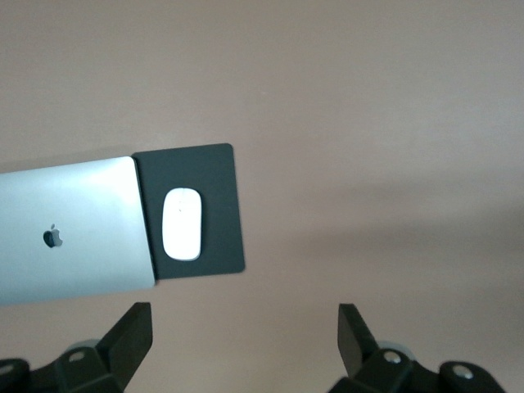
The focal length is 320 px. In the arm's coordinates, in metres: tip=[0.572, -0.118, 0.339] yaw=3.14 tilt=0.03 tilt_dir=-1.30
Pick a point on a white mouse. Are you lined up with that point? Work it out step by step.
White mouse: at (182, 202)
Where the gripper would land: (260, 226)
Gap right in the picture: about -0.117 m
Gap up in the picture: about 0.043 m
Picture right, in the arm's axes = (cos(yaw), sin(yaw)) = (cos(3.14), sin(3.14)) = (-1.000, 0.002)
Picture up, in the arm's axes = (-sin(yaw), cos(yaw)) = (-0.002, -1.000)
Move = gap right * picture right + gap up * picture up = -0.117 * (-1.000, 0.002) + 0.043 * (-0.002, -1.000) = (0.117, -0.043) m
New position = tip + move = (0.572, -0.118) + (0.117, -0.043) = (0.689, -0.161) m
Distance to move = sqrt(0.117^2 + (-0.043)^2) = 0.125 m
Lined up (within 0.02 m)? 0.125 >= 0.02, so no
